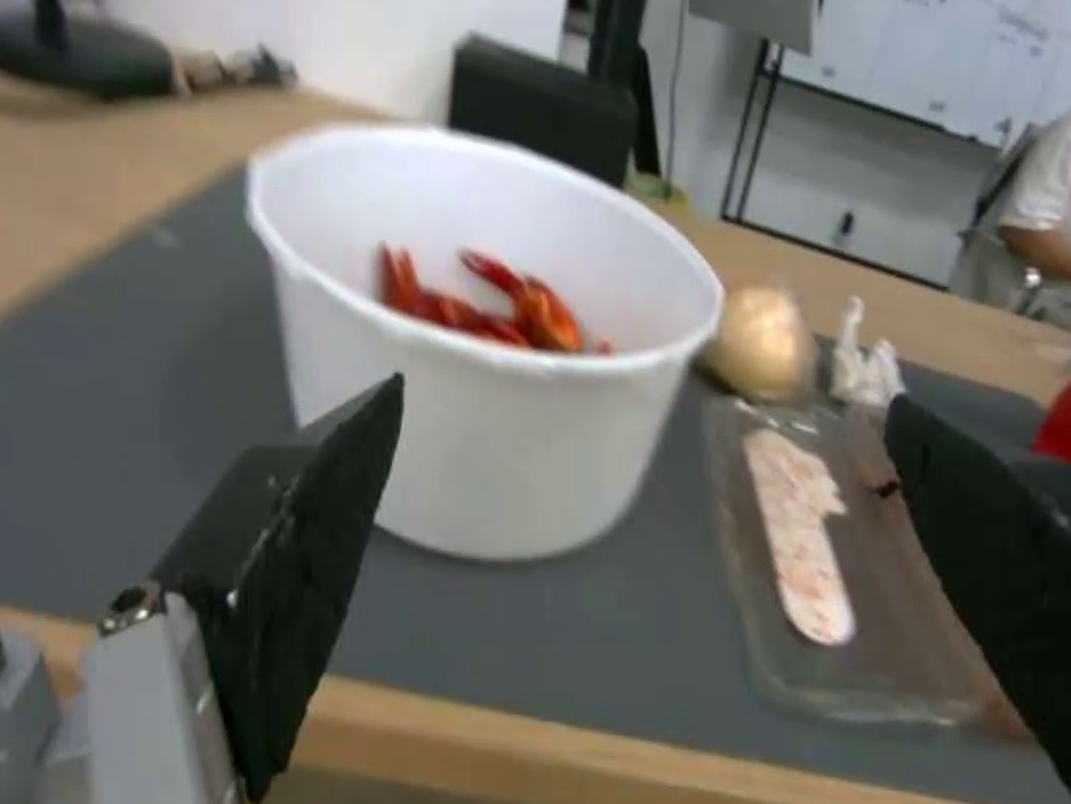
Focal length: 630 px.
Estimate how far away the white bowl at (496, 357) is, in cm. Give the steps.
Real size ~ 17.5 cm
Edges: (267, 249), (658, 434)
Size in pixels = sqrt((658 - 267)**2 + (434 - 249)**2) = 433 px
Depth = focal length * real size / size in pixels = 630 * 17.5 / 433 = 25.5 cm
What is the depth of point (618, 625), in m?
0.28
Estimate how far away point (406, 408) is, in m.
0.24
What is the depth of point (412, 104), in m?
0.77
